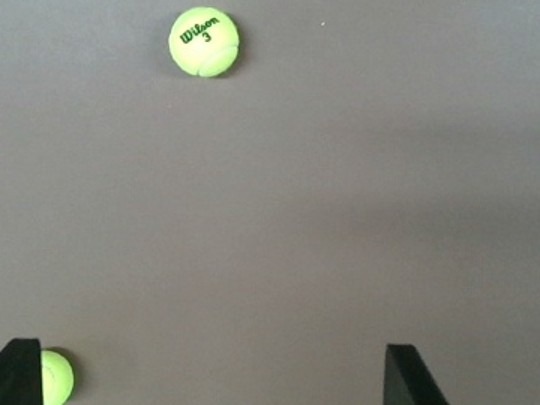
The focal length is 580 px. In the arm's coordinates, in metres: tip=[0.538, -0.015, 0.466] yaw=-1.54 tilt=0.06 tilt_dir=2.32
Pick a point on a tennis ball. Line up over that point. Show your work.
Tennis ball: pixel (204, 38)
Where the gripper would land: (261, 158)
Gap right in the image ~ -0.050 m
Gap up in the image ~ 0.125 m
Image right, in the arm's axes = (cos(yaw), sin(yaw)) = (cos(-1.54), sin(-1.54)) = (0.031, -1.000)
Image up, in the arm's axes = (-sin(yaw), cos(yaw)) = (1.000, 0.031)
Move = gap right * image right + gap up * image up = -0.050 * (0.031, -1.000) + 0.125 * (1.000, 0.031) = (0.123, 0.054) m
New position = tip + move = (0.538, -0.015) + (0.123, 0.054) = (0.661, 0.039) m
Length of the move = sqrt(0.123**2 + 0.054**2) = 0.134 m
Lined up before the move (within 0.02 m)? 0.134 >= 0.02, so no
